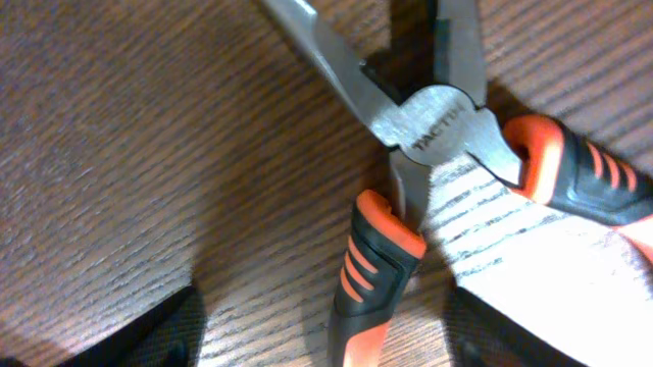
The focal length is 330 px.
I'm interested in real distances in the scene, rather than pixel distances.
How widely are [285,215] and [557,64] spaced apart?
0.073 m

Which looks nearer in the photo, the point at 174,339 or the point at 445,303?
the point at 174,339

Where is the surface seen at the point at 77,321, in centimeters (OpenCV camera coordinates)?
(-7.6, 4.3, 10.1)

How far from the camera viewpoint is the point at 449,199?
0.282ft

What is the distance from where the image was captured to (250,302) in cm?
9.8

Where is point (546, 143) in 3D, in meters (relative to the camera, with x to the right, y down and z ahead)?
(0.044, -0.008, 0.065)

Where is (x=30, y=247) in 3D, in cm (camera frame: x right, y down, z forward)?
(-8.2, 1.8, 9.2)

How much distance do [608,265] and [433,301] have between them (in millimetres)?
50

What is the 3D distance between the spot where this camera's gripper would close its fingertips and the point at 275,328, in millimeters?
19

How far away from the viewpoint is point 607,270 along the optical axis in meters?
0.093

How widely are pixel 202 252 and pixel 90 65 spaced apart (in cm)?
5.3

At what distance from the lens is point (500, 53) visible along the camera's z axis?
0.073m

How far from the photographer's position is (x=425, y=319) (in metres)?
0.100

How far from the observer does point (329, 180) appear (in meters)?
0.084

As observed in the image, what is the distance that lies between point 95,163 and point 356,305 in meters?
0.074

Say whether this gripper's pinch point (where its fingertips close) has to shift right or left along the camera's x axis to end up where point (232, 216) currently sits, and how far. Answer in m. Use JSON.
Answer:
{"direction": "left", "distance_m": 0.024}

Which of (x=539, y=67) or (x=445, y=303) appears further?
(x=445, y=303)

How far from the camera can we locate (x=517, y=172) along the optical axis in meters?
0.069

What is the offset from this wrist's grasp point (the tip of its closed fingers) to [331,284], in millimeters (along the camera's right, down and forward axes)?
(2, -5, 1)

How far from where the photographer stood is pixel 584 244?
90mm

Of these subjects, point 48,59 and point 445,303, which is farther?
point 445,303

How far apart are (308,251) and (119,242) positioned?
0.052 metres

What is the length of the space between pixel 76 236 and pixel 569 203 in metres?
0.121

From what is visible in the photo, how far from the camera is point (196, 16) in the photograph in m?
0.071

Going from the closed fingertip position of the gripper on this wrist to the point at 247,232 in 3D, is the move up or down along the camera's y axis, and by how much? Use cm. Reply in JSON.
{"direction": "up", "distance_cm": 2.1}
